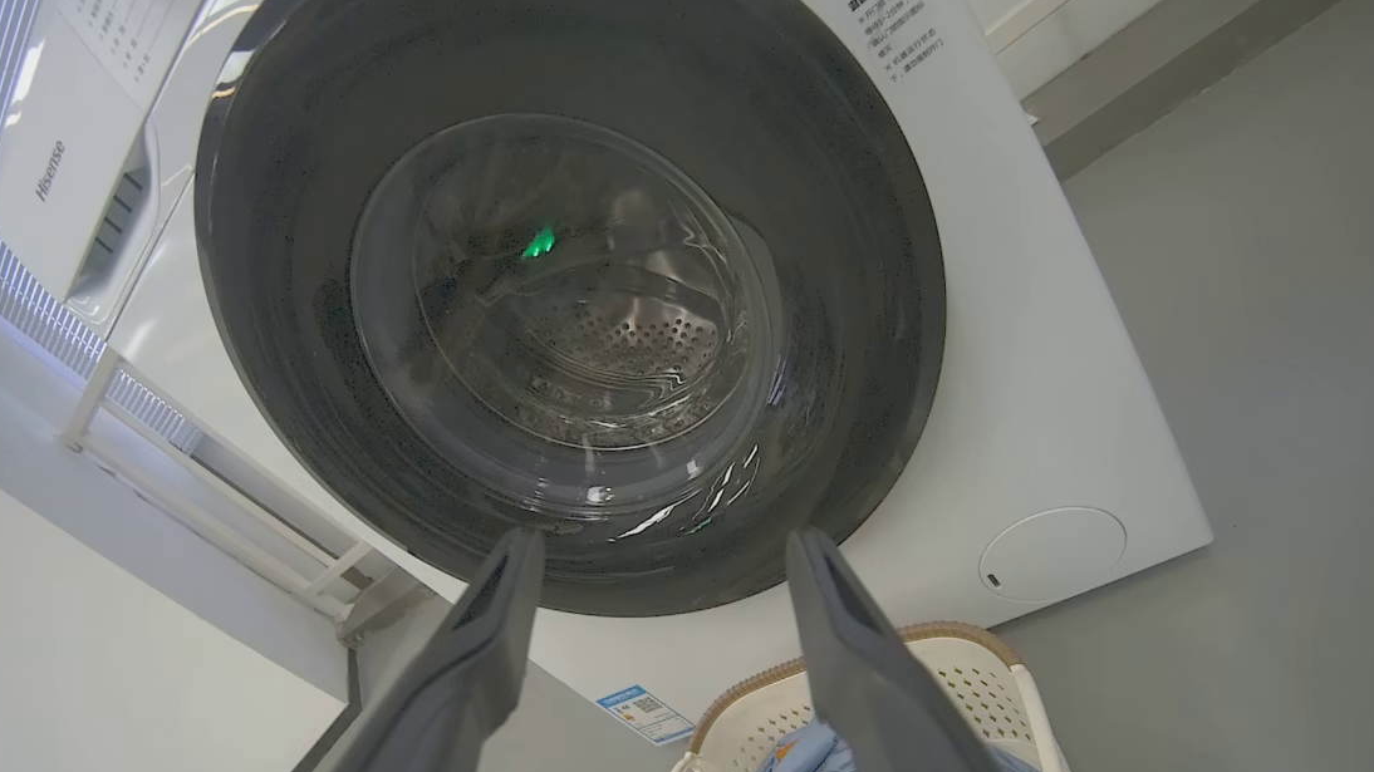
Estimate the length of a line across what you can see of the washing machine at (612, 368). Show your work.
Real span ~ 68.7 cm
Endpoints: (135, 368), (1142, 368)
Span in pixels = 1142 - 135 = 1007 px
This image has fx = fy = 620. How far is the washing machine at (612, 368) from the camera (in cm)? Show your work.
Depth = focal length * real span / span in pixels = 620 * 68.7 / 1007 = 42.3 cm
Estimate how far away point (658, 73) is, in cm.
27.6
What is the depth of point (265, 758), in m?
1.347
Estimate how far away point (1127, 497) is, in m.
0.406
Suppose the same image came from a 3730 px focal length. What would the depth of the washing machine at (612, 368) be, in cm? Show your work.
Depth = focal length * real span / span in pixels = 3730 * 68.7 / 1007 = 254.5 cm
